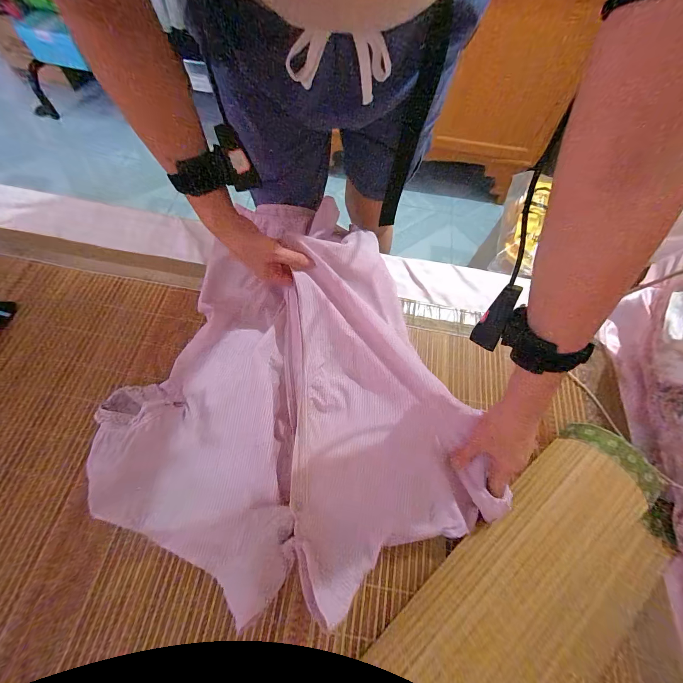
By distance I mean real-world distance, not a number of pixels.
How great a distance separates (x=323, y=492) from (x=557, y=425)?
369 mm

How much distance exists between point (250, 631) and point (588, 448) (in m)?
0.45

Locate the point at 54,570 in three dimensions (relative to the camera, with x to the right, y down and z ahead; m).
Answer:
(-0.343, 0.274, 0.354)

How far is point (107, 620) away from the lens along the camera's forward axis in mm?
338

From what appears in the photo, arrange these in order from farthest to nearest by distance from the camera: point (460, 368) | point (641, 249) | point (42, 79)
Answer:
point (42, 79) → point (460, 368) → point (641, 249)

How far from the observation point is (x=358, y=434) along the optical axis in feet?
1.32

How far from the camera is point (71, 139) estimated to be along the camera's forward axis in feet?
4.59

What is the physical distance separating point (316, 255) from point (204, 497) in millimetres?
354

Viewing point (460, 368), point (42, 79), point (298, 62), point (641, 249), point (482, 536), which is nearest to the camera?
point (641, 249)

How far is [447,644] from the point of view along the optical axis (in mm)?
297

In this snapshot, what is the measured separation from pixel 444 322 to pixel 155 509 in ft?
1.63

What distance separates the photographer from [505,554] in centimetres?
33.3

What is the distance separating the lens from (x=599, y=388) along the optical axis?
473mm

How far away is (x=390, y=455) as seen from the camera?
0.39 m

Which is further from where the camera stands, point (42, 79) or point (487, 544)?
point (42, 79)

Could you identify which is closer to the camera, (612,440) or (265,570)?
(265,570)

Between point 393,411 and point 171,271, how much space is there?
44.9 cm

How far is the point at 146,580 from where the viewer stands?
356mm

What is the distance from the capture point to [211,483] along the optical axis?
0.38 metres

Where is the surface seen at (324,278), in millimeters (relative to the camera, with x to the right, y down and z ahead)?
(-25, -93, 437)

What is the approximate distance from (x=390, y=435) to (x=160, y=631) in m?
0.34

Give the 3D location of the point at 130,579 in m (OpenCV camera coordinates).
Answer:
(-0.252, 0.285, 0.354)

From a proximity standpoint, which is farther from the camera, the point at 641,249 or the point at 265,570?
the point at 265,570
